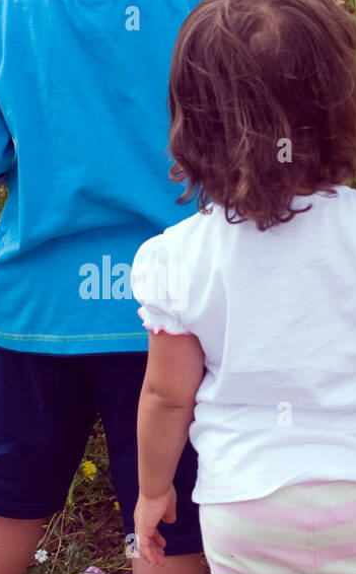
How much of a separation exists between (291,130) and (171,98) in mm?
160

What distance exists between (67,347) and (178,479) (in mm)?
286

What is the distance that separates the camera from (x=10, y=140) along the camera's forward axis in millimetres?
2276

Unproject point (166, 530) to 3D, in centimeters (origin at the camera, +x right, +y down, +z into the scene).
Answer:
(-2, 39, 237)

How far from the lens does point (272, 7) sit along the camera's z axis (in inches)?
70.2

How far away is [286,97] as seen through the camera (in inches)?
70.9

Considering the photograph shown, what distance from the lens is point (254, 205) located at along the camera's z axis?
1.79 meters

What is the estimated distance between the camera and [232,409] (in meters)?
1.89

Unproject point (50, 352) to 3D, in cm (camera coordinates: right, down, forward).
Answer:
(-20, 10, 231)

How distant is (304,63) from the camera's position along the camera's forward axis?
1.79 metres

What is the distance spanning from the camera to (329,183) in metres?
1.85

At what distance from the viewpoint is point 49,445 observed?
2443mm

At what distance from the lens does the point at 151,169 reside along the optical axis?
2.24 meters

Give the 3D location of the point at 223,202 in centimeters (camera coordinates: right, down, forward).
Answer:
(6, -10, 183)

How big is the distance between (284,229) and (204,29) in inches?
10.1

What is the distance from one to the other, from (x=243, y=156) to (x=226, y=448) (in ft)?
1.22

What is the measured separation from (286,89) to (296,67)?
3cm

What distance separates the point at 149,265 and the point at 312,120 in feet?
0.89
